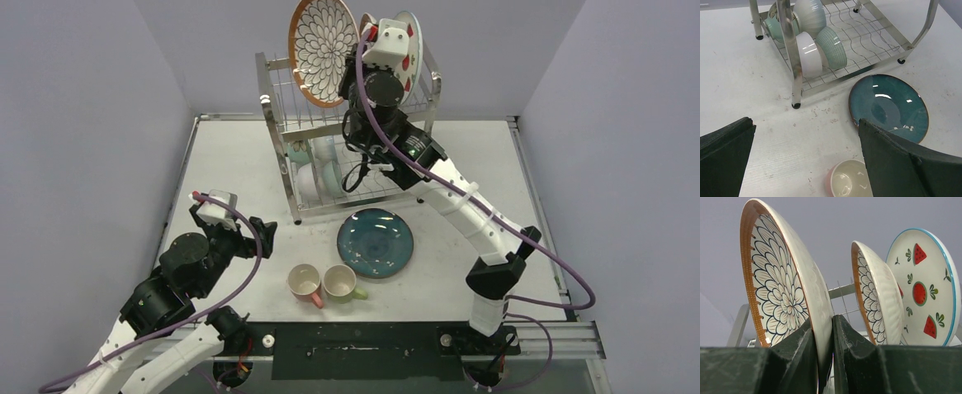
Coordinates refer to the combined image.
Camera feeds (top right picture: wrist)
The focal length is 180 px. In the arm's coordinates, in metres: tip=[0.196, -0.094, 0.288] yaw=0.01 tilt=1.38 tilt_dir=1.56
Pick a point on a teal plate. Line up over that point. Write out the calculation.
Teal plate: pixel (889, 108)
Going straight down, the gripper lands at: (793, 167)
Error right in the image ≈ 0.249 m
Error up in the image ≈ 0.156 m
Image right, in the arm's axes = (cos(yaw), sin(yaw)) = (cos(0.01), sin(0.01)) = (1.000, 0.010)
Image up, in the arm's axes = (-sin(yaw), cos(yaw)) = (-0.010, 1.000)
Move = error right * image right + error up * image up = 0.249 * (1.000, 0.010) + 0.156 * (-0.010, 1.000) = (0.247, 0.158) m
New position = tip + move = (0.196, -0.094) + (0.247, 0.158) = (0.443, 0.064) m
Distance to move = sqrt(0.247^2 + 0.158^2) = 0.293 m
Lined up before moving (within 0.02 m)? 0.293 >= 0.02, so no
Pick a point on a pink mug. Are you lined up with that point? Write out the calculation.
Pink mug: pixel (847, 178)
Going straight down, the gripper lands at: (793, 167)
Error right in the image ≈ 0.120 m
Error up in the image ≈ -0.022 m
Image right, in the arm's axes = (cos(yaw), sin(yaw)) = (cos(0.01), sin(0.01)) = (1.000, 0.010)
Image up, in the arm's axes = (-sin(yaw), cos(yaw)) = (-0.010, 1.000)
Move = error right * image right + error up * image up = 0.120 * (1.000, 0.010) + (-0.022) * (-0.010, 1.000) = (0.120, -0.021) m
New position = tip + move = (0.196, -0.094) + (0.120, -0.021) = (0.316, -0.115) m
Distance to move = sqrt(0.120^2 + (-0.021)^2) = 0.122 m
Lined up (within 0.02 m)? 0.122 >= 0.02, so no
